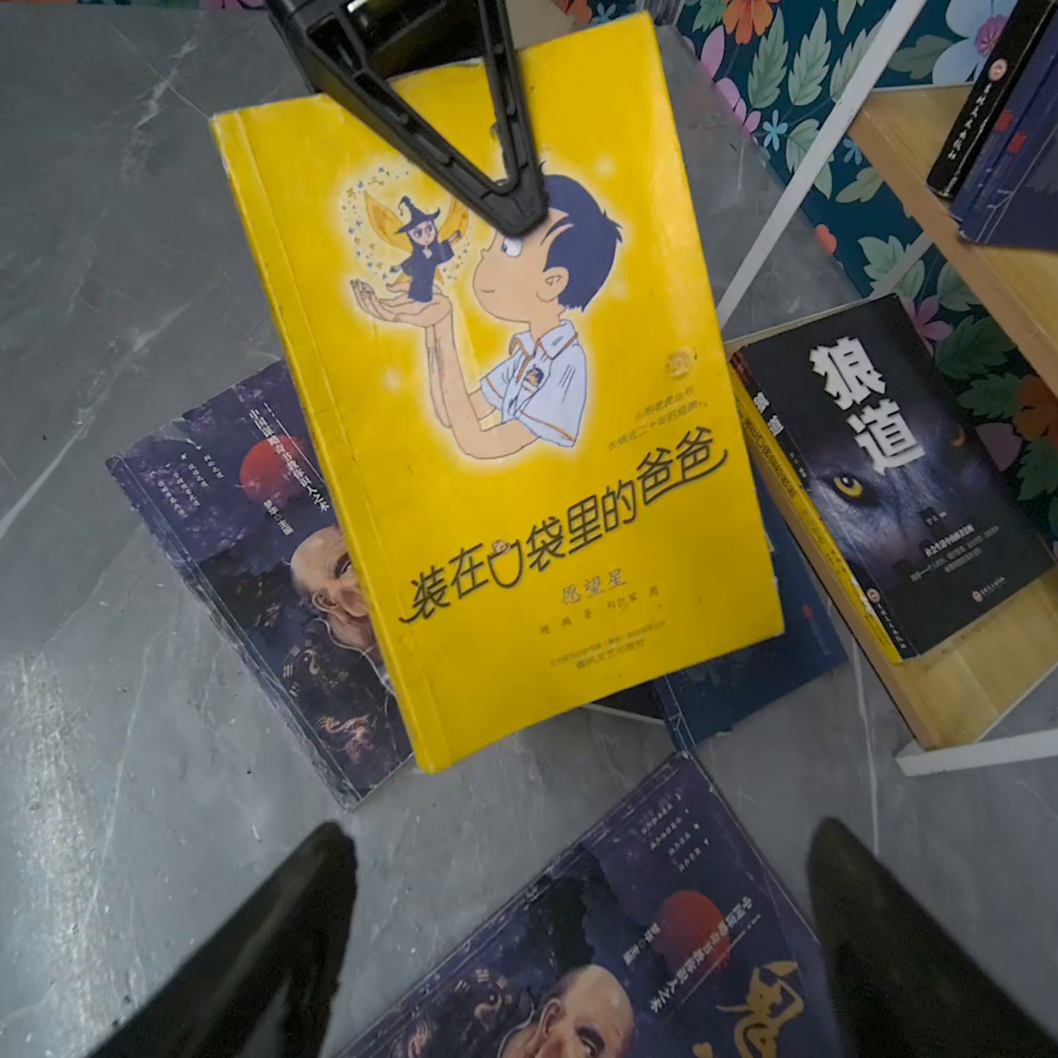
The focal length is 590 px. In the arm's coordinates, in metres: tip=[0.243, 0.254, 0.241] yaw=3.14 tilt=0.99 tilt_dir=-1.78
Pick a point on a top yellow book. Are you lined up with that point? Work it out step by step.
Top yellow book: at (515, 376)
Spot straight below the gripper: (432, 850)
Gap right in the image ≈ 0.000 m
Gap up in the image ≈ 0.137 m
Image right, in the arm's axes = (cos(yaw), sin(yaw)) = (cos(3.14), sin(3.14)) = (-1.000, 0.002)
Image up, in the arm's axes = (-sin(yaw), cos(yaw)) = (-0.002, -1.000)
Move = gap right * image right + gap up * image up = 0.000 * (-1.000, 0.002) + 0.137 * (-0.002, -1.000) = (0.000, -0.137) m
Target = tip + move = (0.243, 0.254) + (0.000, -0.137) = (0.243, 0.117) m
Distance to move = sqrt(0.000^2 + (-0.137)^2) = 0.137 m
Lined up (within 0.02 m)? 0.137 >= 0.02, so no
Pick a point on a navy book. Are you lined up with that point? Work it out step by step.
Navy book: at (221, 479)
Spot straight below the gripper: (432, 850)
Gap right in the image ≈ -0.128 m
Gap up in the image ≈ 0.165 m
Image right, in the arm's axes = (cos(yaw), sin(yaw)) = (cos(3.14), sin(3.14)) = (-1.000, 0.002)
Image up, in the arm's axes = (-sin(yaw), cos(yaw)) = (-0.002, -1.000)
Move = gap right * image right + gap up * image up = -0.128 * (-1.000, 0.002) + 0.165 * (-0.002, -1.000) = (0.128, -0.165) m
Target = tip + move = (0.243, 0.254) + (0.128, -0.165) = (0.371, 0.089) m
Distance to move = sqrt(0.128^2 + (-0.165)^2) = 0.209 m
Lined up (within 0.02 m)? 0.209 >= 0.02, so no
